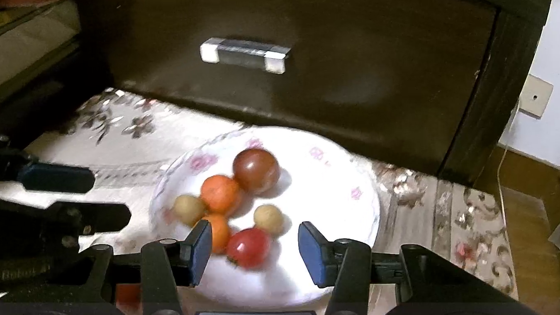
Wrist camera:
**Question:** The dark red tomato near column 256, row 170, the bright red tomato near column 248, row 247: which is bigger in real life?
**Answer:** dark red tomato

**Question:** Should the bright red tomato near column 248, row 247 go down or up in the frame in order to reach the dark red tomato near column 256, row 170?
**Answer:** up

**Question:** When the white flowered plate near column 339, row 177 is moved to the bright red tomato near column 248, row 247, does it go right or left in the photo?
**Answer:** left

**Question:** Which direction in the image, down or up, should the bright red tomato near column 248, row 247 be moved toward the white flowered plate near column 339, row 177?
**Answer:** up

